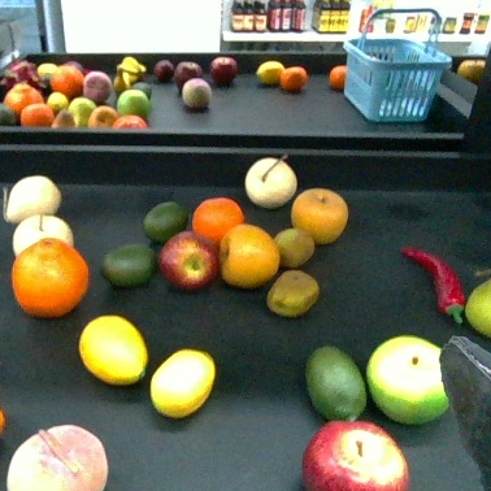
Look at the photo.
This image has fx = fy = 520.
- How far from the tips of my gripper is the lemon at [185, 382]? A rough figure will do.
- 0.43 m
